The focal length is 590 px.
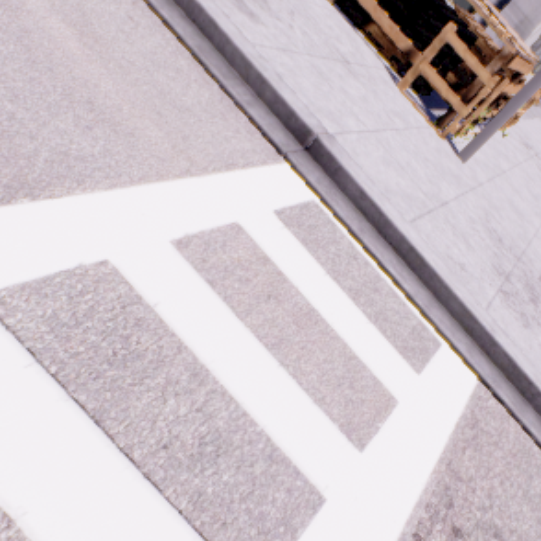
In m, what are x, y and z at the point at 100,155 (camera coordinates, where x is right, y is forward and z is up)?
(-1.09, 4.28, 0.69)

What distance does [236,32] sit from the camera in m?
6.77

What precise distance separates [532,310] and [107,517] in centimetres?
637

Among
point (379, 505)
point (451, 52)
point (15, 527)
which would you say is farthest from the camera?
point (451, 52)

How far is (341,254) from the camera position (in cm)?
554

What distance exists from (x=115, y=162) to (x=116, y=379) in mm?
1824

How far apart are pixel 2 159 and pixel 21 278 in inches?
34.7

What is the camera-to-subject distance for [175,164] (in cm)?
480

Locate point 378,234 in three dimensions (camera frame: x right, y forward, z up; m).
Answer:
(1.14, 6.22, 0.33)

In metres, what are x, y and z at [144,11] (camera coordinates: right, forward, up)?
(-1.12, 6.38, 2.32)

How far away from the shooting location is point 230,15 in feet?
23.3

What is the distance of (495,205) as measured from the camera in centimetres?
969

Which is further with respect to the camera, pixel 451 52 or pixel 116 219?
pixel 451 52

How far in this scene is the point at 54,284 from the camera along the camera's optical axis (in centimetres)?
323

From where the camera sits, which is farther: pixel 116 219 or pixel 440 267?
pixel 440 267

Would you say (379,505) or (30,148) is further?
(30,148)

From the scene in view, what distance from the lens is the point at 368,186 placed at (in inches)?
248

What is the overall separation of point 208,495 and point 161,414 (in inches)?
19.1

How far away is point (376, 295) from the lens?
543cm

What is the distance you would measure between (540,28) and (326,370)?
1430 centimetres

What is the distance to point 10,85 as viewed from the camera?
13.8 feet

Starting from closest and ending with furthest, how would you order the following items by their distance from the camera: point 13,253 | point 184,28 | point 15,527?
point 15,527, point 13,253, point 184,28

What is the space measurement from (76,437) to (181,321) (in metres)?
1.10
